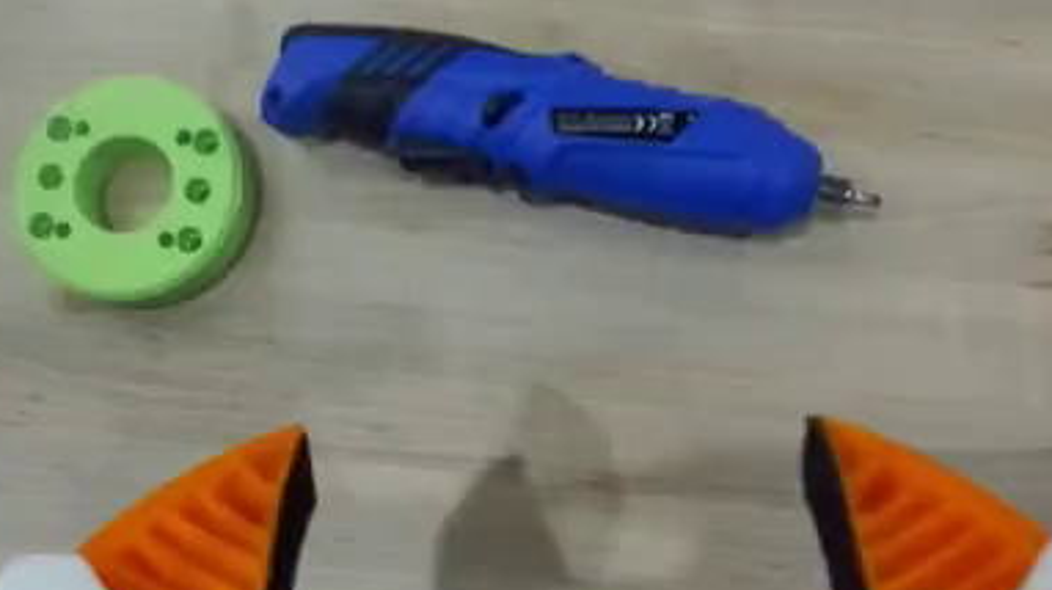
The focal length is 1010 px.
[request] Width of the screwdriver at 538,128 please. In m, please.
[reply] Roughly 0.050 meters
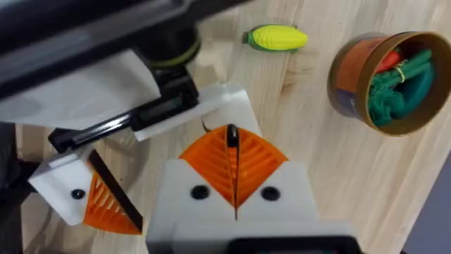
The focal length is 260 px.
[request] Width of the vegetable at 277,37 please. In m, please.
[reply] Roughly 0.035 meters
